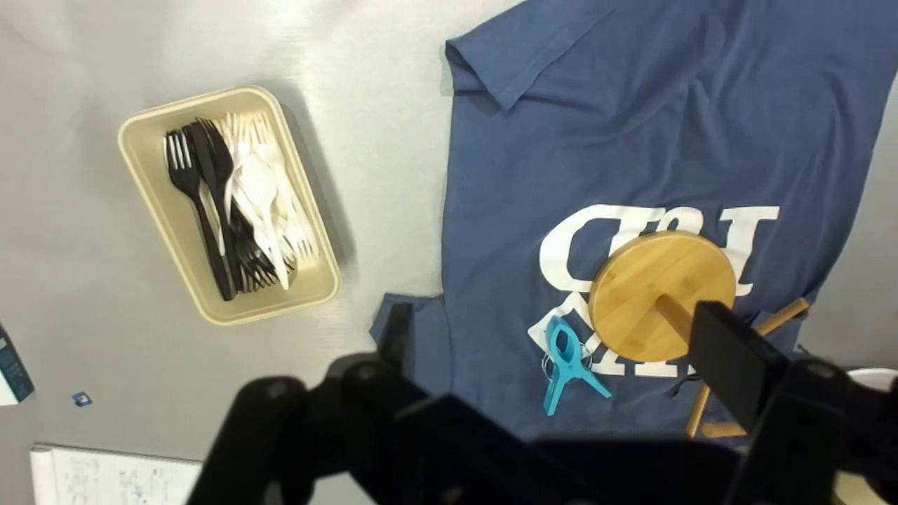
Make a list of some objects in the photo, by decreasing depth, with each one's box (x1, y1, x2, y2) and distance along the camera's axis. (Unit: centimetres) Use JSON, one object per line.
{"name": "open notebook", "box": [30, 445, 201, 505], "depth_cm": 68.2}
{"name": "small blue object", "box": [544, 316, 611, 416], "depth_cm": 62.0}
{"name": "round wooden stool", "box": [589, 231, 736, 362], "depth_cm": 59.8}
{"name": "blue t-shirt", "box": [407, 0, 898, 437], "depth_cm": 52.9}
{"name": "black plastic fork", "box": [163, 130, 234, 301], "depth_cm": 51.1}
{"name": "beige plastic tray", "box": [118, 86, 340, 325], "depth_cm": 49.3}

